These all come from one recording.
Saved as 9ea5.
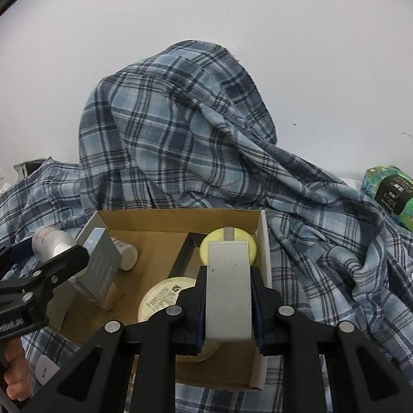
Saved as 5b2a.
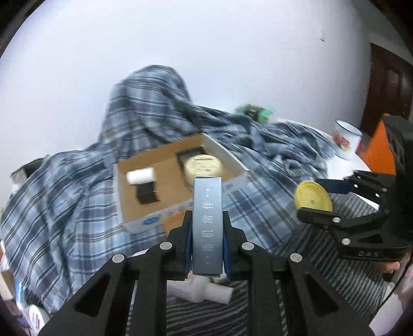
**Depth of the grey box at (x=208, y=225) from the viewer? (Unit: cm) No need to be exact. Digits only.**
9

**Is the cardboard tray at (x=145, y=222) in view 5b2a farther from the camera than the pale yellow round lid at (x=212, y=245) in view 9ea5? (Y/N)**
Y

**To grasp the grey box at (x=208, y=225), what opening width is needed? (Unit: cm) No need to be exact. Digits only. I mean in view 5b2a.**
2

